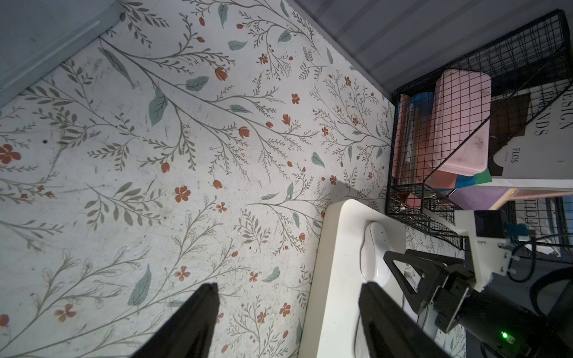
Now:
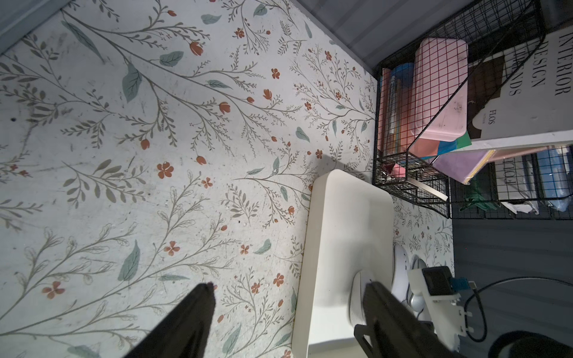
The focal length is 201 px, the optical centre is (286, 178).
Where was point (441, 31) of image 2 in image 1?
[464, 64]
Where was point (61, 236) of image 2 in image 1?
[77, 258]
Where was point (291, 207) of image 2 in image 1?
[302, 234]
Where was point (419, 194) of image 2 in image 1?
[432, 226]
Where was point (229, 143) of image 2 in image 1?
[246, 168]
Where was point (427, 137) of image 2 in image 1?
[445, 170]
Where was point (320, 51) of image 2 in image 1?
[340, 77]
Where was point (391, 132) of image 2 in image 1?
[407, 160]
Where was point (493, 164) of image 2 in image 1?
[514, 202]
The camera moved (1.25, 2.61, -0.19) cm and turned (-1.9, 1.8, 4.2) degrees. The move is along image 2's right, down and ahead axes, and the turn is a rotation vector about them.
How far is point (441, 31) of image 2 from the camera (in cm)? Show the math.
Match in image 1: (464, 64)
Lens distortion: small, but non-square pixels can throw off triangulation
Estimated depth ≈ 40.8 cm
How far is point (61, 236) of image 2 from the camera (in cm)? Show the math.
Match in image 1: (77, 258)
Lens distortion: small
Corrected for the turn = (77, 258) rotated by (1.9, -1.8, -4.2) degrees = (73, 268)
Disparity in y = 268 - 236 = 32 px
Pixels from centre = 268 - 178 = 90 px
Depth = (focal length · move down - pixels from centre · move ahead) / disparity = (201 · 2.61 - 90 · (-0.19)) / 32 = (524.61 - (-17.1)) / 32 = 541.71 / 32 = 16.9 cm
